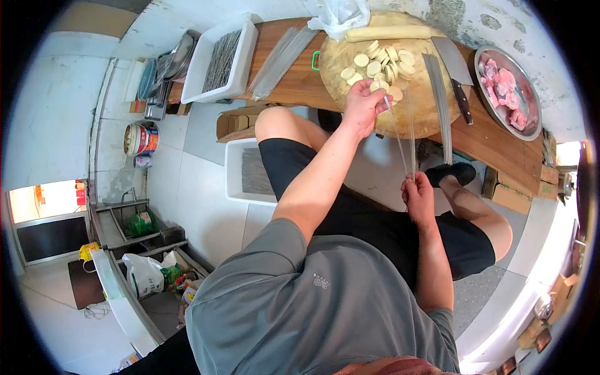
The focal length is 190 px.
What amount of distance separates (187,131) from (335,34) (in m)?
1.30

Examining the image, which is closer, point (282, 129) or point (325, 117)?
point (282, 129)

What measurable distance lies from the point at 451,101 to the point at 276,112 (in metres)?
0.46

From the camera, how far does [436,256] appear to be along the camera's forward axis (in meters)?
0.32

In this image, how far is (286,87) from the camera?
0.60 m

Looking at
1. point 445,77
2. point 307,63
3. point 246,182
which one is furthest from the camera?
point 246,182

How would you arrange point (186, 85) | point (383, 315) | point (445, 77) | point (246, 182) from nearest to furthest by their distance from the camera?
point (383, 315)
point (445, 77)
point (186, 85)
point (246, 182)

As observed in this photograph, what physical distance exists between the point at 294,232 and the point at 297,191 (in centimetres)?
7.7

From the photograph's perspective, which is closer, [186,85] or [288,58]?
[288,58]

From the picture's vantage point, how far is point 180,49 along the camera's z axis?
61.2 centimetres

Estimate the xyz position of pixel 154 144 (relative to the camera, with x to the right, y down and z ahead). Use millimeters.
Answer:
(-1354, -444, 1373)

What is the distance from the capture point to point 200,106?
1.17 metres

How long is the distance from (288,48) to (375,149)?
0.56 meters

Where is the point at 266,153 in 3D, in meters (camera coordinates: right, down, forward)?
(-0.083, -0.094, 0.465)

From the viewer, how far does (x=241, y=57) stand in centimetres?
56.9

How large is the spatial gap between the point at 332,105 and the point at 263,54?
40.5cm

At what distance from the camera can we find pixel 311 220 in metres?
0.36

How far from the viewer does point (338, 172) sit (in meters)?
0.36

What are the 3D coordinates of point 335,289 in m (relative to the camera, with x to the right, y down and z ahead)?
(0.049, 0.133, 0.236)

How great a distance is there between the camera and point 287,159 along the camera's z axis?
456 mm

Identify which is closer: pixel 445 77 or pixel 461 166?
pixel 445 77

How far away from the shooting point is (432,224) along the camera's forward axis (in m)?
0.34

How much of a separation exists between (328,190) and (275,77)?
504 millimetres
